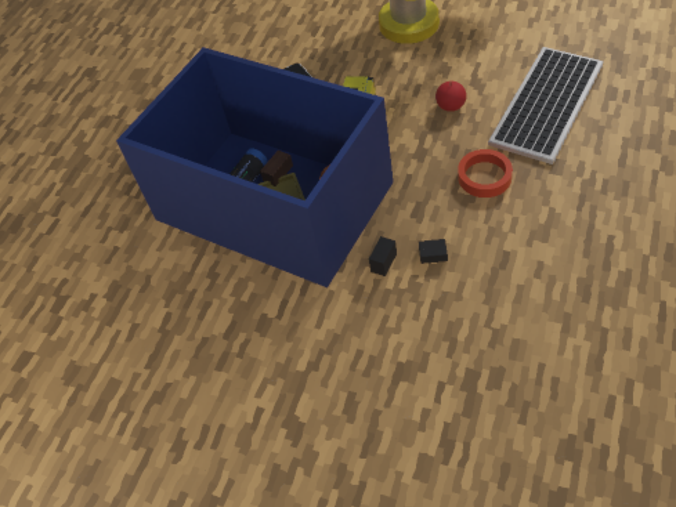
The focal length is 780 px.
Q1. the surface at x=368, y=104 further from lens than the keyboard @ x=546, y=105
A1. No.

Q2. how far away is the keyboard @ x=546, y=105 from the block @ x=382, y=256
Roughly is fine.
A2. 0.5 m.

Q3. does the block @ x=382, y=256 exceed 0.67 m in distance from the camera
A3. Yes.

